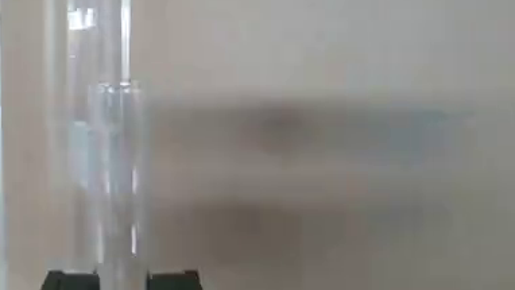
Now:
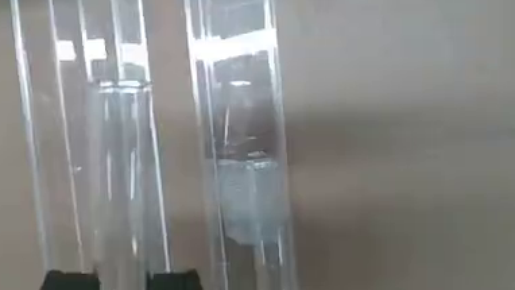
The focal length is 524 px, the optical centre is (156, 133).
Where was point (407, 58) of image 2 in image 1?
[222, 56]
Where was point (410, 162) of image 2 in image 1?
[217, 138]
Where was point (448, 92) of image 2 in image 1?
[250, 86]
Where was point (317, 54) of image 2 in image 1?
[155, 44]
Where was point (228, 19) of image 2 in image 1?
[89, 8]
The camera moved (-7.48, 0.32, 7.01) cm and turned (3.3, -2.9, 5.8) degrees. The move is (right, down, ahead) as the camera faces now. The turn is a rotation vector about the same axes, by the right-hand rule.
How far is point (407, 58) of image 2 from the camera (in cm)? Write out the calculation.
Same point in image 1: (222, 56)
Lens distortion: small
Corrected for the turn = (222, 56) rotated by (-3.3, 2.9, -5.8) degrees = (242, 79)
Disparity in x = 242 - 407 = -165 px
Pixels from centre = 242 - 156 = 86 px
Depth = (focal length * move right - pixels from centre * move ahead) / disparity = (524 * (-7.48) - 86 * 7.01) / (-165) = (-3919.52 - 602.86) / (-165) = -4522.38 / (-165) = 27.4 cm
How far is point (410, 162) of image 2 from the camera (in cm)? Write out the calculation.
Same point in image 1: (217, 138)
Lens distortion: small
Corrected for the turn = (217, 138) rotated by (-3.3, 2.9, -5.8) degrees = (246, 161)
Disparity in x = 246 - 410 = -164 px
Pixels from centre = 246 - 156 = 90 px
Depth = (focal length * move right - pixels from centre * move ahead) / disparity = (524 * (-7.48) - 90 * 7.01) / (-164) = (-3919.52 - 630.9) / (-164) = -4550.42 / (-164) = 27.7 cm
